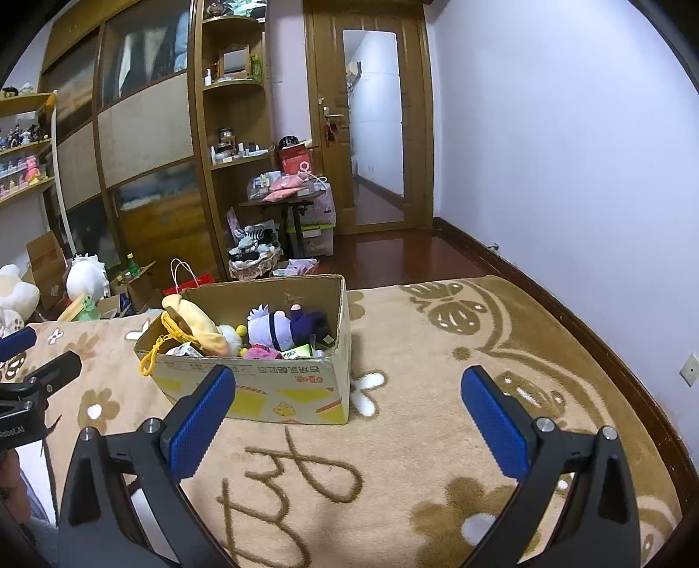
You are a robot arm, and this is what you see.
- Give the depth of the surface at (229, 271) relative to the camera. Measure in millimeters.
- Roughly 1382 mm.
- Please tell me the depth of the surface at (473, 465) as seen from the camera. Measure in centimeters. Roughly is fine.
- It's 20 cm away.
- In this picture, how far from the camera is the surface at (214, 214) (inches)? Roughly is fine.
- Around 48 in.
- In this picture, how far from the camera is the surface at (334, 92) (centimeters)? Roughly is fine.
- I'd estimate 151 cm.
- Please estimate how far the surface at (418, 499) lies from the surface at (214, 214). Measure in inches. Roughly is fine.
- The distance is about 55 in.
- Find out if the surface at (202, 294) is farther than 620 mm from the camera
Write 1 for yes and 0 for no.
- 0
